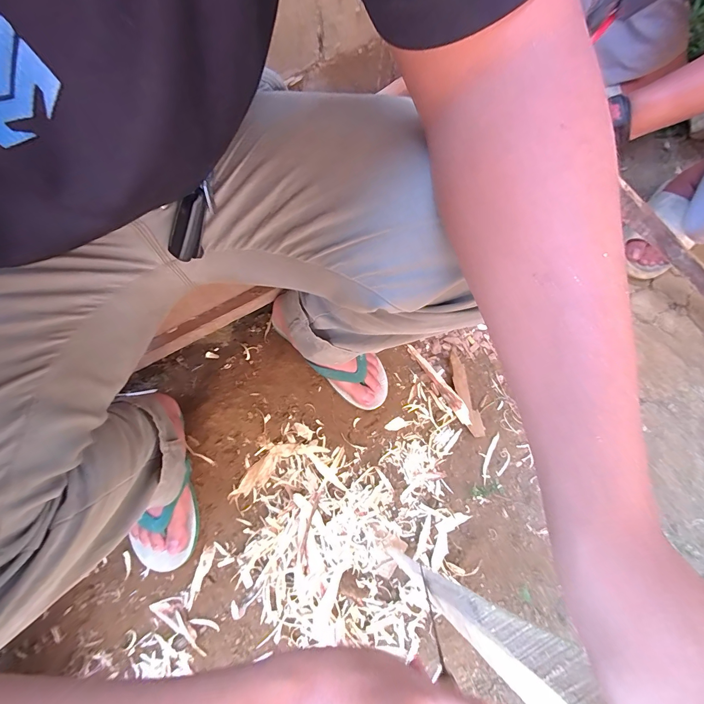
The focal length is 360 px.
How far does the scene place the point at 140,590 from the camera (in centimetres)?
52.2

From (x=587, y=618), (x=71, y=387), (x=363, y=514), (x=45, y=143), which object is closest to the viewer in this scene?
(x=587, y=618)

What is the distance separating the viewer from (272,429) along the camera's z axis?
0.61m

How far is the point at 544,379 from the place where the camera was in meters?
0.16

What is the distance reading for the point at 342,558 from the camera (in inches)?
21.71

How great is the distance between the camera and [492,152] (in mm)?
182

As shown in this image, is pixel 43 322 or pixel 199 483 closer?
pixel 43 322

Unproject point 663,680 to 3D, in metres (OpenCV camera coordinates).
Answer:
(0.098, 0.103, 0.113)

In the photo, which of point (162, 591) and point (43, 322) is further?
point (162, 591)

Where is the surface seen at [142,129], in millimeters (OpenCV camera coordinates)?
(-106, -113, 182)

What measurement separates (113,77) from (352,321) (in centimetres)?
29.5

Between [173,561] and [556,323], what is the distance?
594 millimetres

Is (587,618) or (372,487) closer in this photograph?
(587,618)

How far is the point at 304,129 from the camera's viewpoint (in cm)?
32.1

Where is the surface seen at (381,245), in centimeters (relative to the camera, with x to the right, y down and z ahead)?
(2.3, -8.1, 27.4)

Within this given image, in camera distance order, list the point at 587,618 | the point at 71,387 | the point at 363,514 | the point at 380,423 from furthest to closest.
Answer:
the point at 380,423 > the point at 363,514 > the point at 71,387 > the point at 587,618

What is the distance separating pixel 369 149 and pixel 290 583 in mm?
573

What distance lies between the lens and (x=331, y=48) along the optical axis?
2.040ft

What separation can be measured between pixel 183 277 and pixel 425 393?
0.45 meters

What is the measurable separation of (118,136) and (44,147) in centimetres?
3.2

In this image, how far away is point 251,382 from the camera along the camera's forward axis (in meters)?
0.64

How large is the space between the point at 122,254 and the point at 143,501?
0.29 metres

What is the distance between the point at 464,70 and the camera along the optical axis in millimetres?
181
